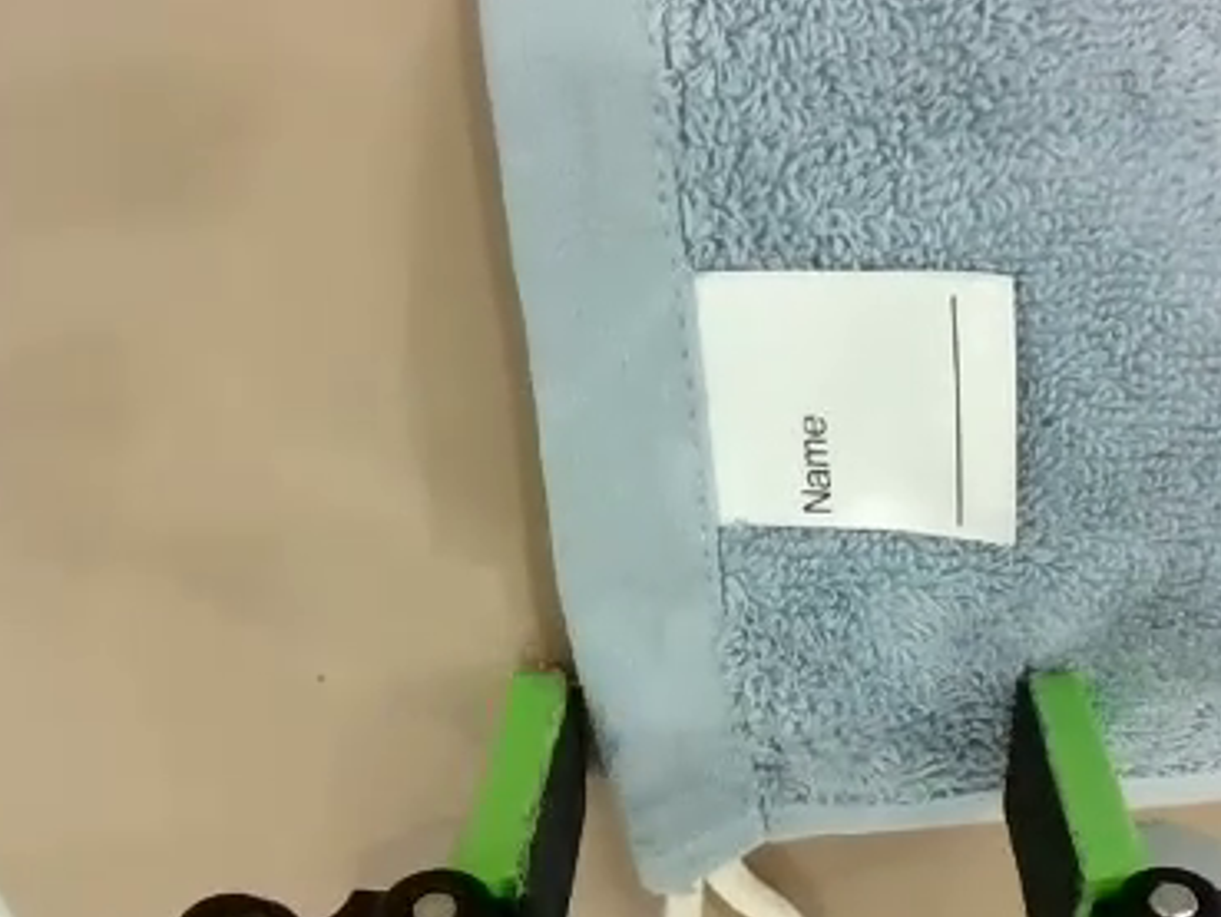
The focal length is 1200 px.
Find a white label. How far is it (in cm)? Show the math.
Pixel: (858, 388)
Edges: (709, 408), (1014, 408)
Span in pixels = 1014 - 709 = 305 px
Actual span ≈ 3.4 cm
Distance from the camera = focal length × actual span / span in pixels = 1200 × 3.4 / 305 = 13.4 cm
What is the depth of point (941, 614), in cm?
14.4
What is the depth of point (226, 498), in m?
0.139
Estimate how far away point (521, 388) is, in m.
0.132
